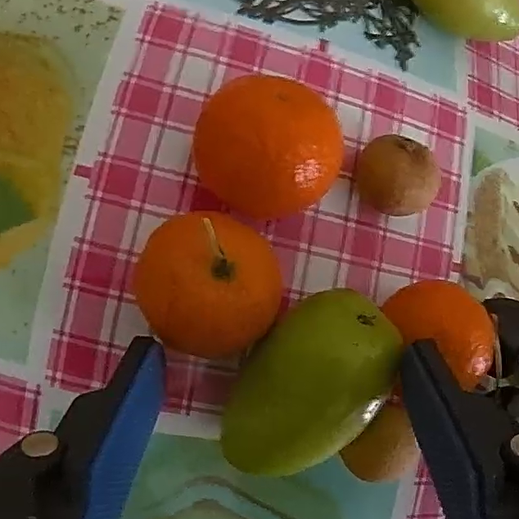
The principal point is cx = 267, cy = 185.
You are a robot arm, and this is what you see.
Operator: Give the position of the mandarin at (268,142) in the camera frame (x right, y down, z forward), in centimeters.
Robot: (-0.3, -1.8, 12.5)
